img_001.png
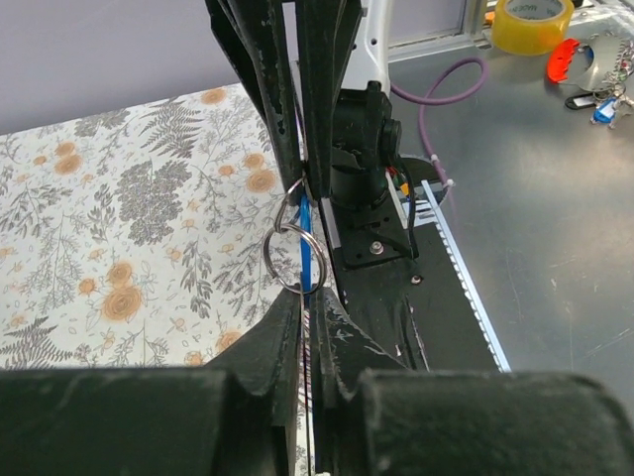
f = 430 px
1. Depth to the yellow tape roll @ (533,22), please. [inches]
I'd estimate 23.7 inches.
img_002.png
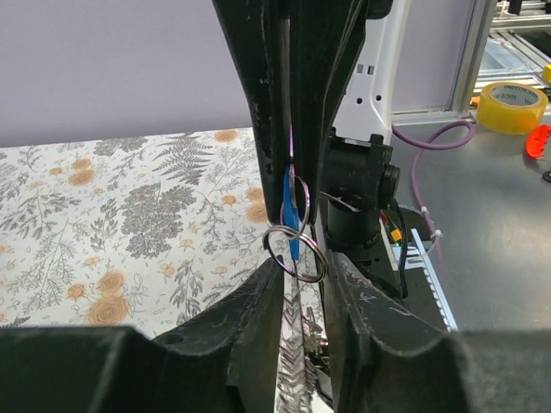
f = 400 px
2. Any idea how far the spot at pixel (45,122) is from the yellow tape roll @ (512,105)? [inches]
About 31.4 inches apart.
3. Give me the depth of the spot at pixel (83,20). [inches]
Roughly 24.8 inches.
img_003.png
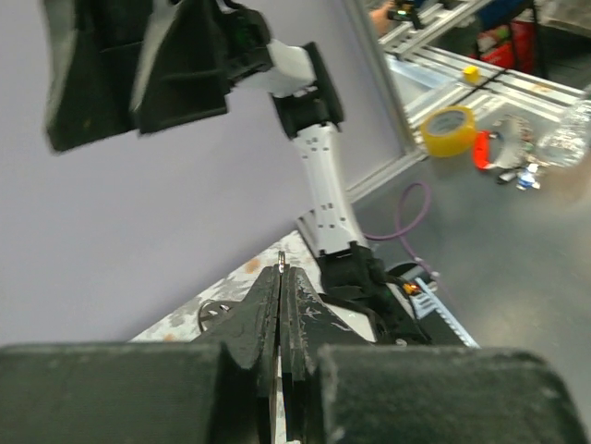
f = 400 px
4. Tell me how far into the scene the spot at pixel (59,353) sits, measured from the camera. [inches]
About 1.3 inches from the camera.
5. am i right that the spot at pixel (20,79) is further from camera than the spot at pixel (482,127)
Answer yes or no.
no
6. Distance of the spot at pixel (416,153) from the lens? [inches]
The spot at pixel (416,153) sits about 33.5 inches away.
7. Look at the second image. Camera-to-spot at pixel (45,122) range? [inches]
The spot at pixel (45,122) sits about 28.9 inches away.
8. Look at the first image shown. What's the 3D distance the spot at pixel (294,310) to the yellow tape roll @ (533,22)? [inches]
About 26.1 inches, straight-line.
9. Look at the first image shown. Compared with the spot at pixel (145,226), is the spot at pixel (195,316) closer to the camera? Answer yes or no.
yes
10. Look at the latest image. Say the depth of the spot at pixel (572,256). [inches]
Estimated at 21.5 inches.
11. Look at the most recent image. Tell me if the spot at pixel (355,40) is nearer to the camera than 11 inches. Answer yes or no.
no
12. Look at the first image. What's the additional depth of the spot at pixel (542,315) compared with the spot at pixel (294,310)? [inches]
Around 11.0 inches, I think.
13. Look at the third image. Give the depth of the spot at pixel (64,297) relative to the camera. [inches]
The spot at pixel (64,297) sits about 32.1 inches away.
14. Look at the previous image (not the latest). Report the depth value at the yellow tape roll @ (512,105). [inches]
I'd estimate 24.5 inches.
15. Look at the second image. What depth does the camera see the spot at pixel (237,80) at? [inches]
Depth: 27.4 inches.
